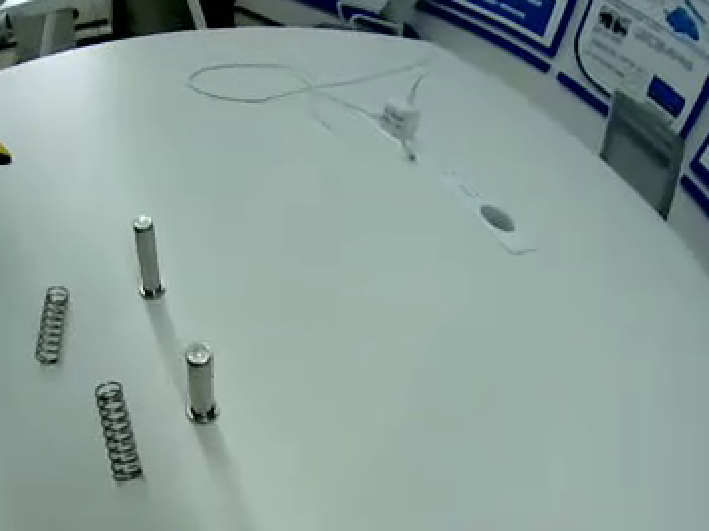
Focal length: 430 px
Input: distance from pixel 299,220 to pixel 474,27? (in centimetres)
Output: 237.5 centimetres
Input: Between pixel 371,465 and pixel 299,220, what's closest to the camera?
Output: pixel 371,465
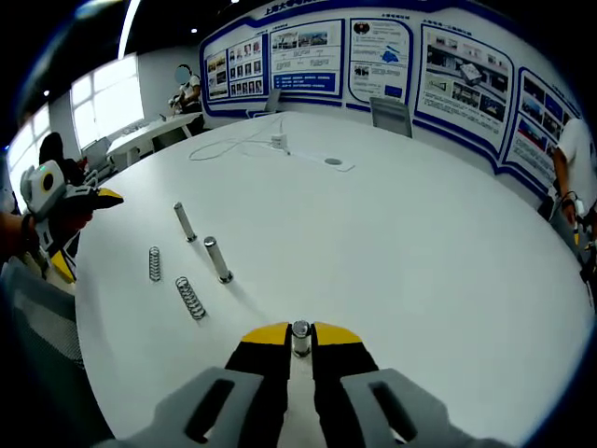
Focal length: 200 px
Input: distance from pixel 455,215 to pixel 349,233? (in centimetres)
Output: 24.4 centimetres
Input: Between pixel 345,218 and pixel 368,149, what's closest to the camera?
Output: pixel 345,218
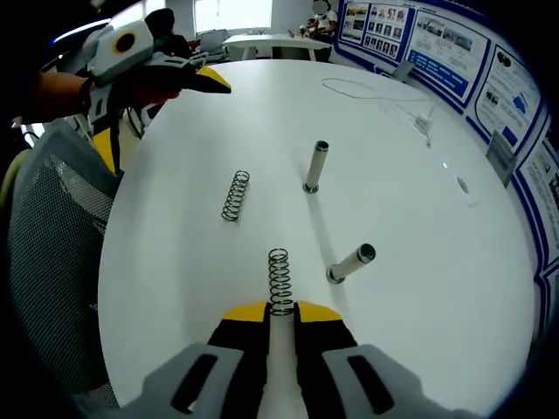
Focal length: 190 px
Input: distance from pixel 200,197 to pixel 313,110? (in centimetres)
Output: 24.0 centimetres
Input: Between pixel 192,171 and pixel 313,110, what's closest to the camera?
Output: pixel 192,171
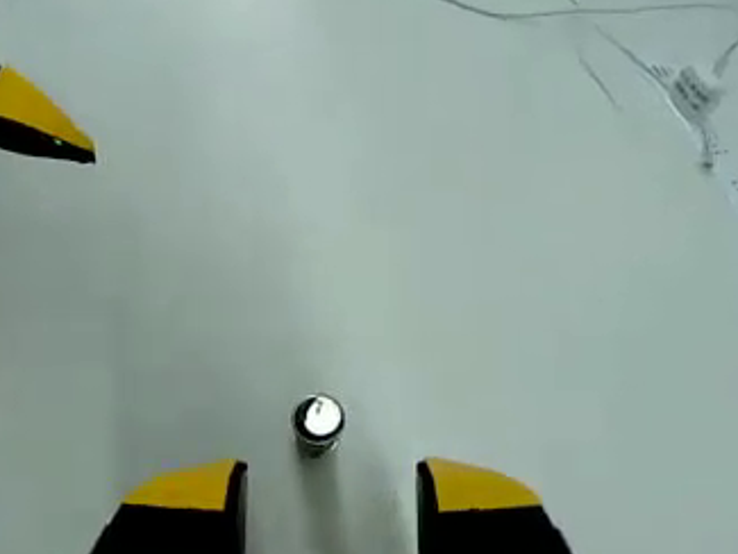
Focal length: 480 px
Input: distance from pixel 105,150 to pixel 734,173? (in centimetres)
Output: 44.2 centimetres
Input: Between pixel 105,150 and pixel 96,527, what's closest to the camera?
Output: pixel 96,527
